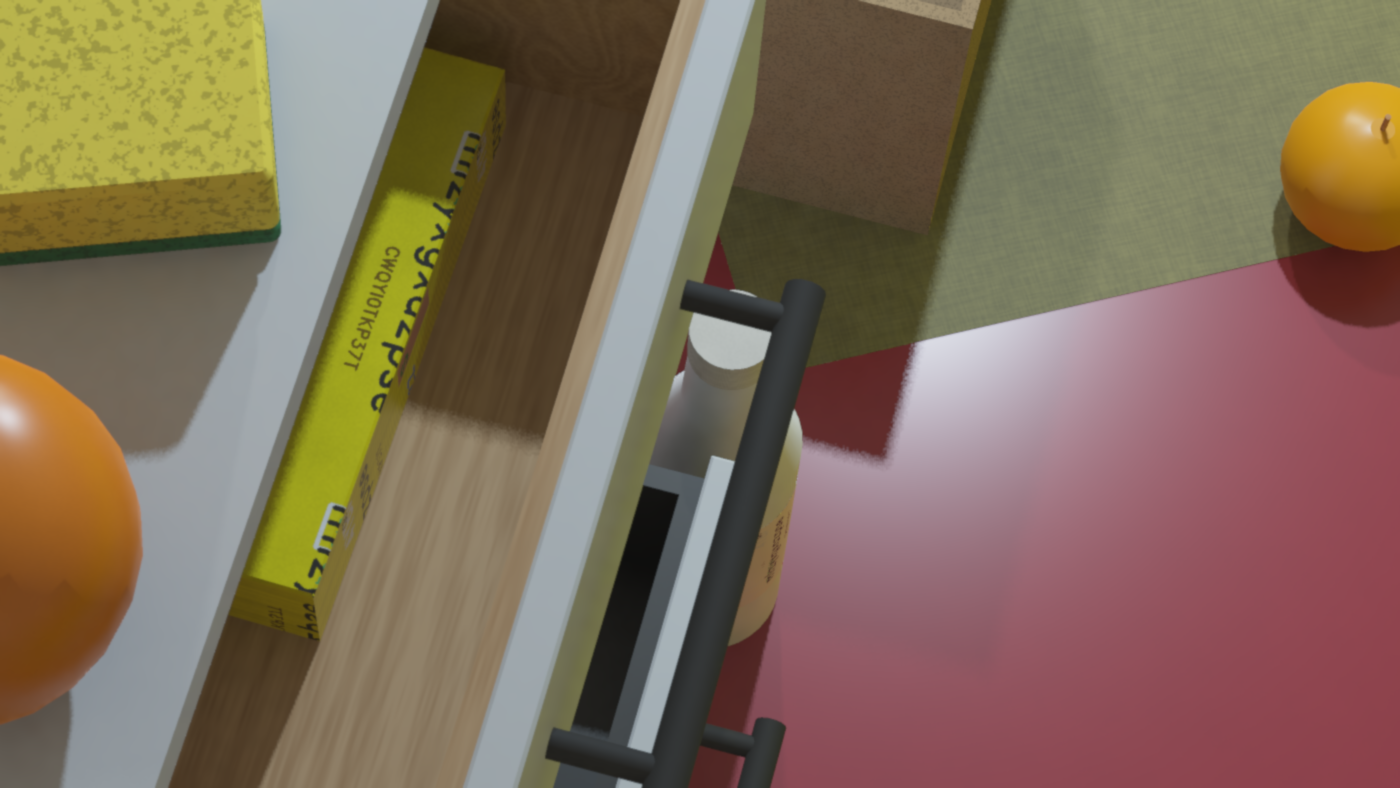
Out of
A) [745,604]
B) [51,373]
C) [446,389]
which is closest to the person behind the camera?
[51,373]

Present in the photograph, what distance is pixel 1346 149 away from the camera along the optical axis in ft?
4.768

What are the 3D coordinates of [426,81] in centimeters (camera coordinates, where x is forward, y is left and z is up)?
(96.0, 7.3, 8.4)

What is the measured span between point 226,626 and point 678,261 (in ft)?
0.512

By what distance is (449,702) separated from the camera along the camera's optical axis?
3.024ft

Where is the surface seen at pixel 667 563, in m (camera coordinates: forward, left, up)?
(1.216, 0.011, -0.058)

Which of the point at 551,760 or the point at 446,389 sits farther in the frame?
the point at 446,389

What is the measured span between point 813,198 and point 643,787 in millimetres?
658

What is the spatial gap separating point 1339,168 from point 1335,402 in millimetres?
97

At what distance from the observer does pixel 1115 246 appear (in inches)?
59.05

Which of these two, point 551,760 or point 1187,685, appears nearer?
point 551,760

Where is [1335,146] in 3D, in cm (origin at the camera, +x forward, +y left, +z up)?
(145.5, -25.8, 10.1)

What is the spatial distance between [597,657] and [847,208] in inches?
11.55

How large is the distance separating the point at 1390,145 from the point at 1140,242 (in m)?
0.114

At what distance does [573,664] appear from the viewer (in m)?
0.882

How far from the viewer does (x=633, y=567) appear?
1.294 m

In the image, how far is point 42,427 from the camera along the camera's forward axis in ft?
2.484

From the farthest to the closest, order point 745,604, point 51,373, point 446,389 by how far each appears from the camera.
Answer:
point 745,604 → point 446,389 → point 51,373

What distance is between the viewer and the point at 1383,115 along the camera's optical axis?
1457 millimetres

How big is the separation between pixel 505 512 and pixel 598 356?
93mm

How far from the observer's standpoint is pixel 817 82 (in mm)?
1410

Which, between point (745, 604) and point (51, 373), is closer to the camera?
point (51, 373)

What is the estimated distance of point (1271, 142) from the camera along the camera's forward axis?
1.524m
